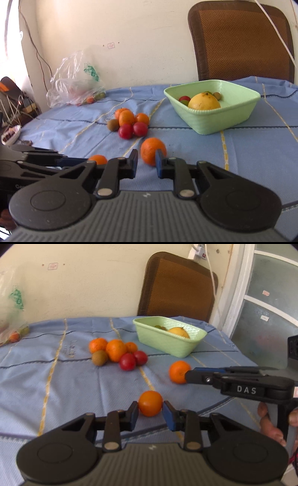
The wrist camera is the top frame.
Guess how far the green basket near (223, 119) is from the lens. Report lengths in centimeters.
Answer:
20.0 cm from the camera.
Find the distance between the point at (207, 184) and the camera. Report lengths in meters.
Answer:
It's about 0.063 m away.
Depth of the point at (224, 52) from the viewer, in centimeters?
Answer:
Depth: 34.7 cm.
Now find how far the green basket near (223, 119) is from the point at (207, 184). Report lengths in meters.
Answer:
Close to 0.169 m.
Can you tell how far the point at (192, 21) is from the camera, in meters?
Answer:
I'd estimate 0.329 m.
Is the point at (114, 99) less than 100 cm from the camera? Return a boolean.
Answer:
True
